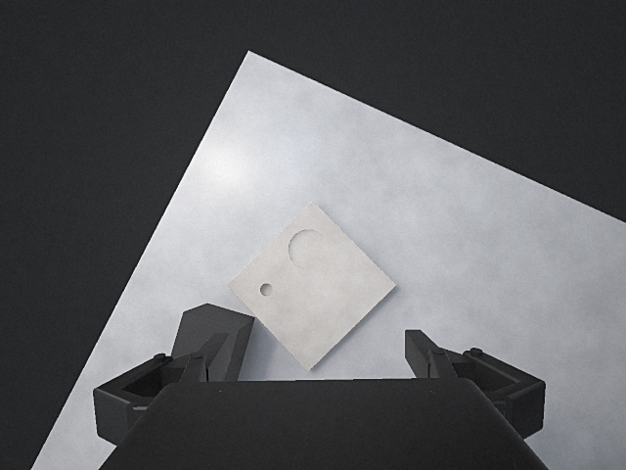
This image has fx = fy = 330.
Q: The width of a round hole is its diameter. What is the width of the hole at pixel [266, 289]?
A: Roughly 14 mm.
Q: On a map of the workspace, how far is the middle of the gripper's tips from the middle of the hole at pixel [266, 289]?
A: Roughly 64 mm.
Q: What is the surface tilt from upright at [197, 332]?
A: Roughly 90 degrees.
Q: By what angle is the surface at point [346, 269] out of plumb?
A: Roughly 90 degrees.
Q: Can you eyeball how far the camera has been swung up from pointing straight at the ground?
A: Roughly 5 degrees.
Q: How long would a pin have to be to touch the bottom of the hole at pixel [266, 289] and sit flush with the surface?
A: Roughly 8 mm.
